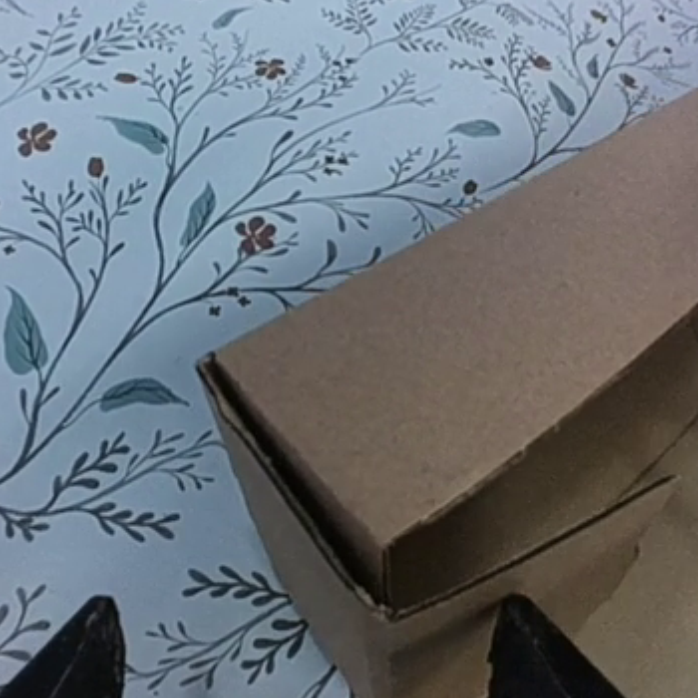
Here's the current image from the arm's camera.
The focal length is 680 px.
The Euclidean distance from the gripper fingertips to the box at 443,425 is 0.038 metres.
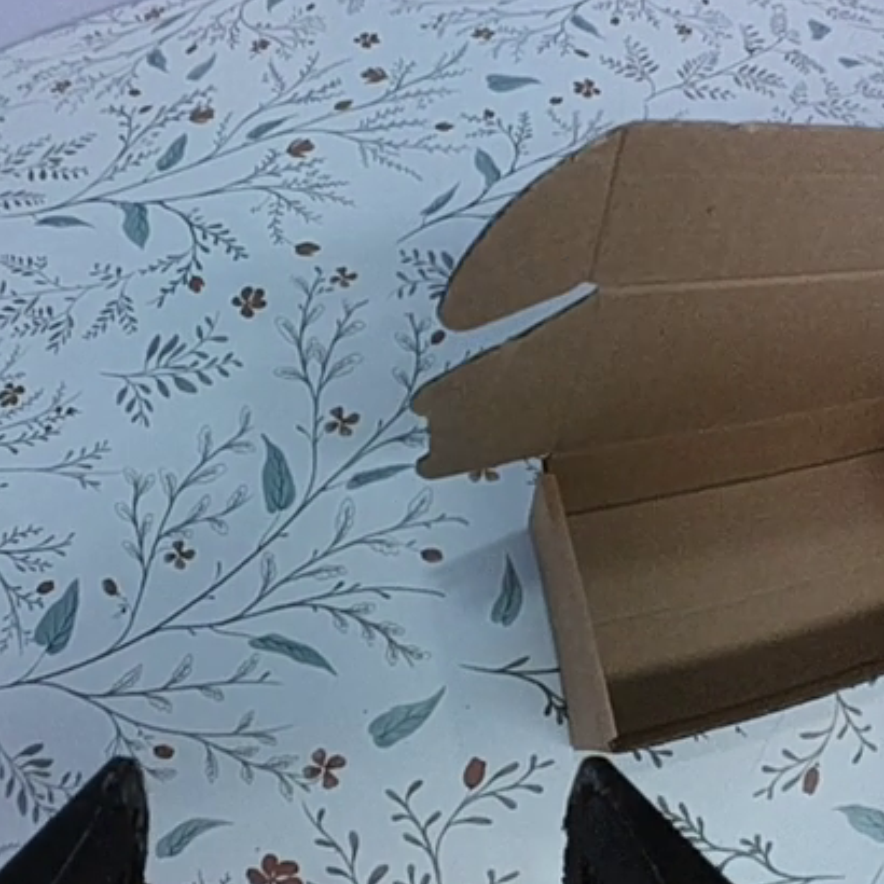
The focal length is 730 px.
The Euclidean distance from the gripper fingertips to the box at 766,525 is 0.242 metres.
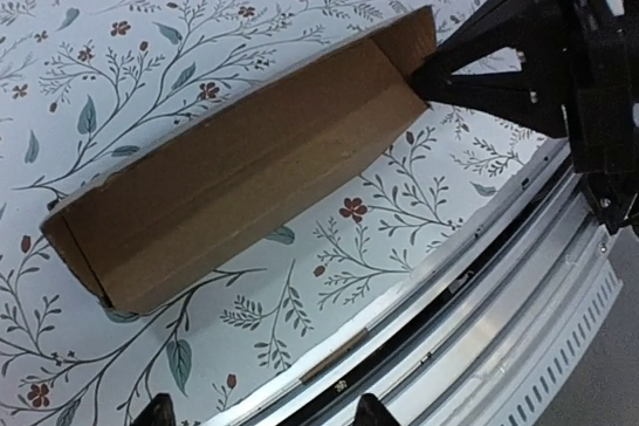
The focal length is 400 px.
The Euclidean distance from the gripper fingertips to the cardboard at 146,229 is 0.083 metres.
